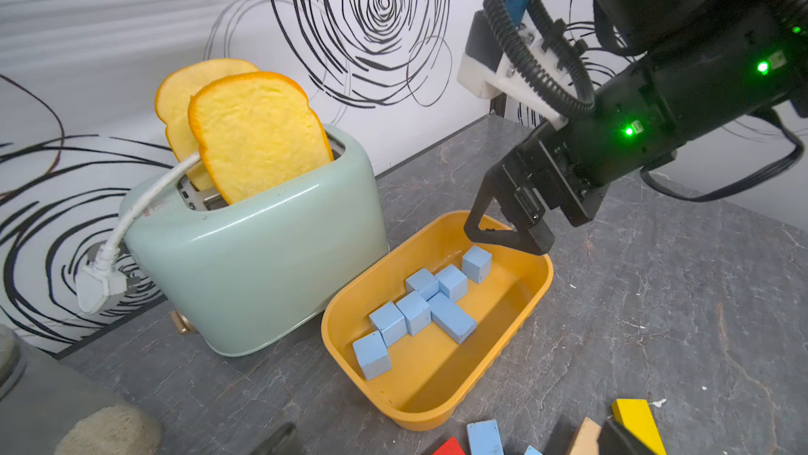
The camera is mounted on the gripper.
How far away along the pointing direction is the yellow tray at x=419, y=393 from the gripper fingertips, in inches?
6.6 in
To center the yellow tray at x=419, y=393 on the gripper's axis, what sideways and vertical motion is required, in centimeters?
Left 3.1 cm, then down 18.5 cm
